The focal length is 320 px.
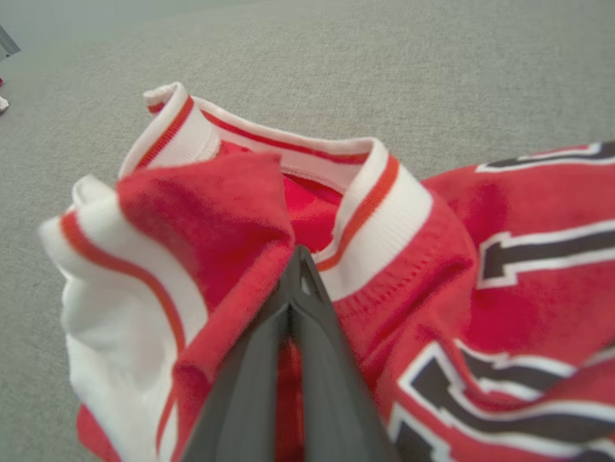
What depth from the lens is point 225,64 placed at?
238mm

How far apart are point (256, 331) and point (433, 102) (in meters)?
0.158

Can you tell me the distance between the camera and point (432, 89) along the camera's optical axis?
0.180 m

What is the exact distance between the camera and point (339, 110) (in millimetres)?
183

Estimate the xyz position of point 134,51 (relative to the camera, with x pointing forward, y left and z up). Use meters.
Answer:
(0.296, 0.171, 0.179)

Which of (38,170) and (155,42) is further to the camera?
(155,42)

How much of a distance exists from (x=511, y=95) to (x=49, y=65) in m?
0.458

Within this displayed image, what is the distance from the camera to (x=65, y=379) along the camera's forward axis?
0.430ft

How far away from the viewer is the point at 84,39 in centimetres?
36.8

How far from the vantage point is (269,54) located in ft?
0.768

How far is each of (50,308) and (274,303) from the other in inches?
5.65

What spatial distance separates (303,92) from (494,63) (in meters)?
0.109

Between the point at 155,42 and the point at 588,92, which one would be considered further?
the point at 155,42

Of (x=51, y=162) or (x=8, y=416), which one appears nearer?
(x=8, y=416)

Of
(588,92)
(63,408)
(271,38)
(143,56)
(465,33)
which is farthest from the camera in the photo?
(143,56)

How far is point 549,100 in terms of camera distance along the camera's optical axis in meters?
0.163

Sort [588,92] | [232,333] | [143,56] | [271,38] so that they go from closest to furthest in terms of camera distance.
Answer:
[232,333]
[588,92]
[271,38]
[143,56]

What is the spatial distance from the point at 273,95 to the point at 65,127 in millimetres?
177

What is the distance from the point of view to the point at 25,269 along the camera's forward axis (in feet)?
0.540

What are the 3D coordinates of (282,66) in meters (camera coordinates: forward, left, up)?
(0.221, 0.017, 0.116)

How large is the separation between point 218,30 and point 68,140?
0.541ft

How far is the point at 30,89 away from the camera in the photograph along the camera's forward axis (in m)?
0.303

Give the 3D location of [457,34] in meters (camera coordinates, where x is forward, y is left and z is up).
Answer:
(0.209, -0.097, 0.127)
